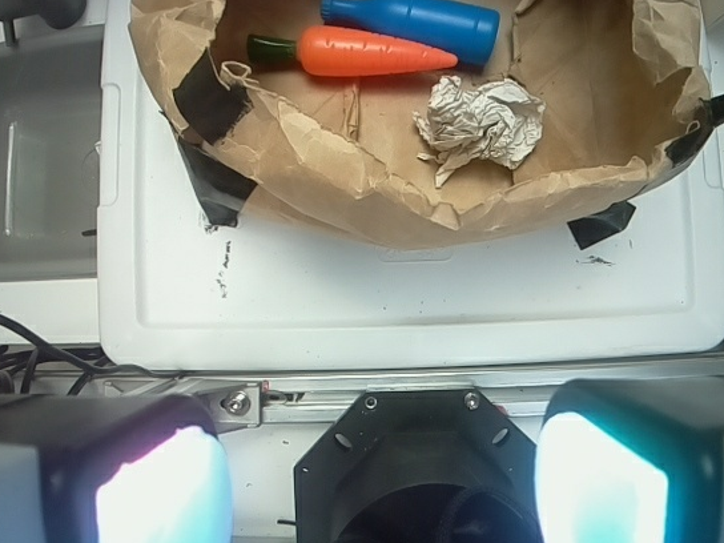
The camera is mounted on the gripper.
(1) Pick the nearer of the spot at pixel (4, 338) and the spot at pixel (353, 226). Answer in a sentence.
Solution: Of the two, the spot at pixel (4, 338) and the spot at pixel (353, 226), the one nearest the camera is the spot at pixel (353, 226).
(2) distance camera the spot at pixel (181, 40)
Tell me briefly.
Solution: The scene depth at the spot at pixel (181, 40) is 17cm.
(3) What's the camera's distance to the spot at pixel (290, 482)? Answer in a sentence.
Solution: The distance between the lens and the spot at pixel (290, 482) is 28cm.
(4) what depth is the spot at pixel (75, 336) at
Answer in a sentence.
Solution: The z-distance from the camera to the spot at pixel (75, 336) is 29cm.
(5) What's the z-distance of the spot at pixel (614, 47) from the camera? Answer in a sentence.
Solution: Relative to the camera, the spot at pixel (614, 47) sits at a depth of 26cm.
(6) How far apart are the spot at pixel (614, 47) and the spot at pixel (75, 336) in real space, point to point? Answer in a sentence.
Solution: In the real scene, the spot at pixel (614, 47) and the spot at pixel (75, 336) are separated by 40cm, point to point.
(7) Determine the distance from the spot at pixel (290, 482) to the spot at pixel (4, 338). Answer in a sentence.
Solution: The Euclidean distance from the spot at pixel (290, 482) to the spot at pixel (4, 338) measures 22cm.
